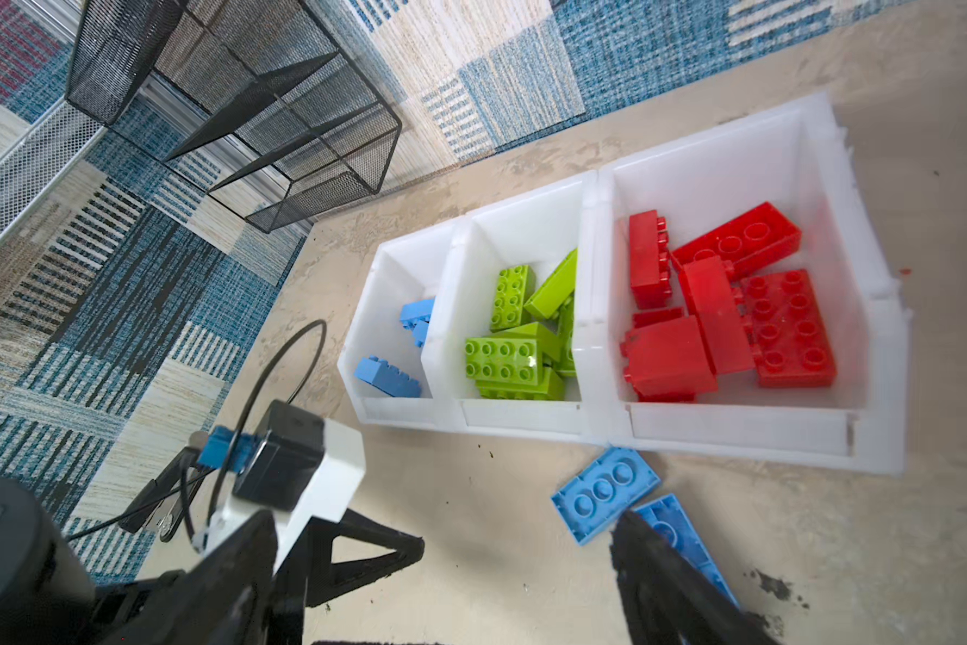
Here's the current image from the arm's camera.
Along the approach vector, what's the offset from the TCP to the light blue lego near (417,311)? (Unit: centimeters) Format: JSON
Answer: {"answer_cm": 29.9}
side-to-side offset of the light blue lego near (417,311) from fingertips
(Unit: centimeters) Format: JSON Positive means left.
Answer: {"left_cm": 2.7}
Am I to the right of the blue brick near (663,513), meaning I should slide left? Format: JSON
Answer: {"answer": false}
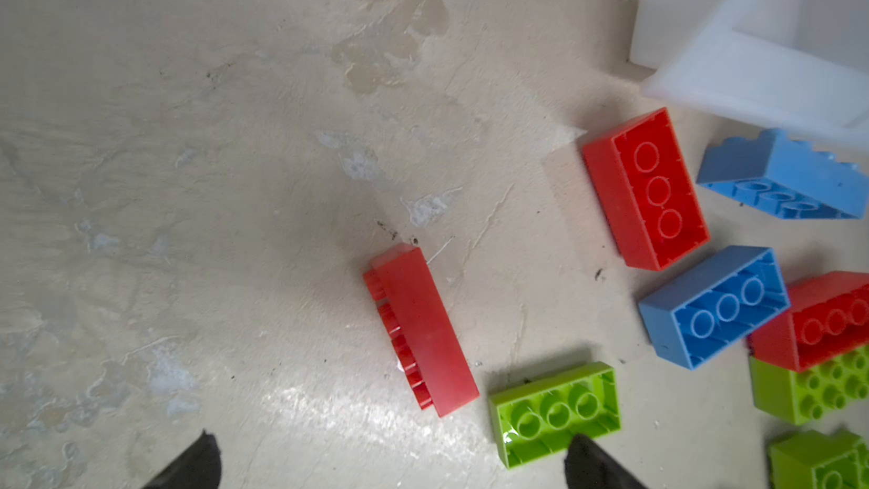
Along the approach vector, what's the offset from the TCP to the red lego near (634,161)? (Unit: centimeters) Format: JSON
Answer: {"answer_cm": 9.8}
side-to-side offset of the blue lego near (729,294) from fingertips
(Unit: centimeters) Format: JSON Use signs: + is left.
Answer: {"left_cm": -16.8}
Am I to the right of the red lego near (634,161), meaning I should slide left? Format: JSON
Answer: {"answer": false}
